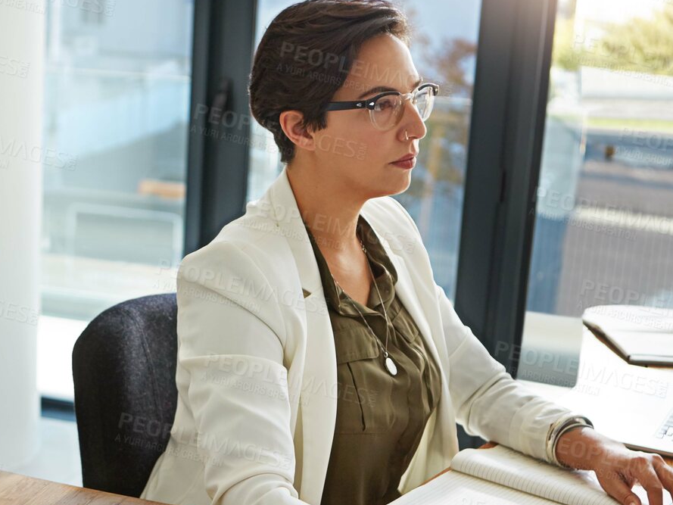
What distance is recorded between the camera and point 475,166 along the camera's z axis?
10.5 ft

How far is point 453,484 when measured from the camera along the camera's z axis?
59.0 inches

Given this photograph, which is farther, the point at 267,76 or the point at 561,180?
the point at 561,180

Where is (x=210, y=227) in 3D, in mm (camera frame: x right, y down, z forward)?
(-421, -83, 3519)

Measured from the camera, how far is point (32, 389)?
11.1ft

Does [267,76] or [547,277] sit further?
[547,277]

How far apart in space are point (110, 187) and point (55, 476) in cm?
100

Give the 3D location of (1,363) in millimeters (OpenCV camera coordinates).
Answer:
(-1037, 343, 3203)

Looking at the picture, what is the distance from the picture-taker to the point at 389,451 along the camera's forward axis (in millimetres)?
1744

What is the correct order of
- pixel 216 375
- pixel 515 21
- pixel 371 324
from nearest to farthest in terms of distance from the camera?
pixel 216 375, pixel 371 324, pixel 515 21

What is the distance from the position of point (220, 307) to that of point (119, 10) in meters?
2.27

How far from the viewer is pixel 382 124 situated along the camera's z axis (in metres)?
1.73

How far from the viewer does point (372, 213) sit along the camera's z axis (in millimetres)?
1995

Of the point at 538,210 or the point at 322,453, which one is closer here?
the point at 322,453

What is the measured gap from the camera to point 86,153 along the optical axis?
11.9 ft

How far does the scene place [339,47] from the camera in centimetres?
171

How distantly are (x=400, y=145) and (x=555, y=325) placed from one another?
1.59 m

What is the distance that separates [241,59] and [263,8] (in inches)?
6.6

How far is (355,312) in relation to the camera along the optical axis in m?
1.72

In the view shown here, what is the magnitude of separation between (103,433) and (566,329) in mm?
1817

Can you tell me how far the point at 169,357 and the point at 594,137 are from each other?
1.82 metres

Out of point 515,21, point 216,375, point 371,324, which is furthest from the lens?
point 515,21

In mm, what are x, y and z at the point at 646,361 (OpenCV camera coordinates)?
(616, 219, 2173)
